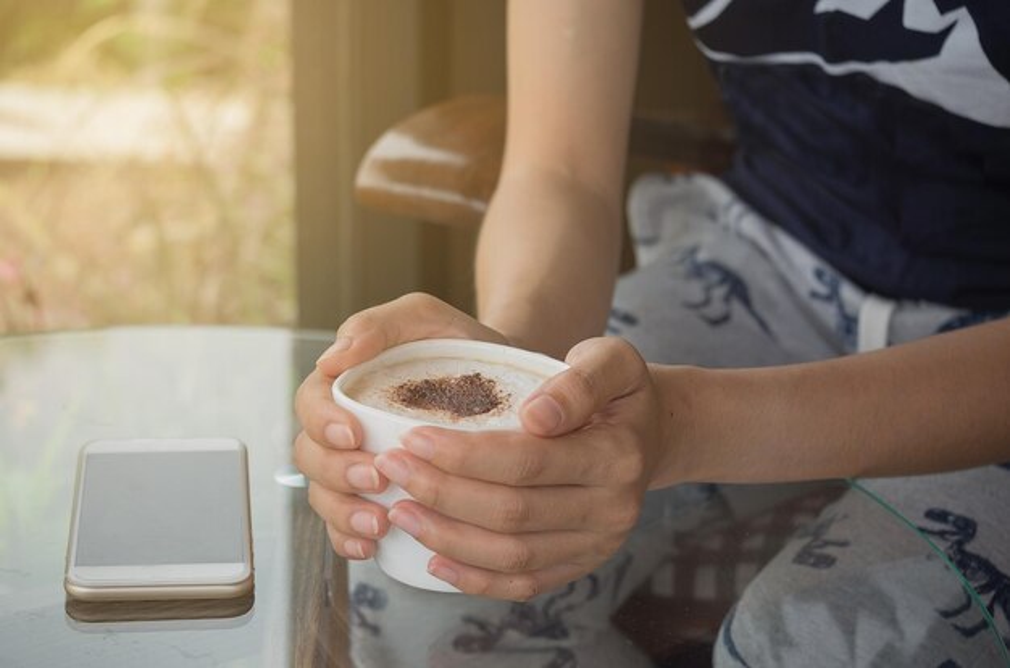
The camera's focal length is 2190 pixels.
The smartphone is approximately 7 cm in width.
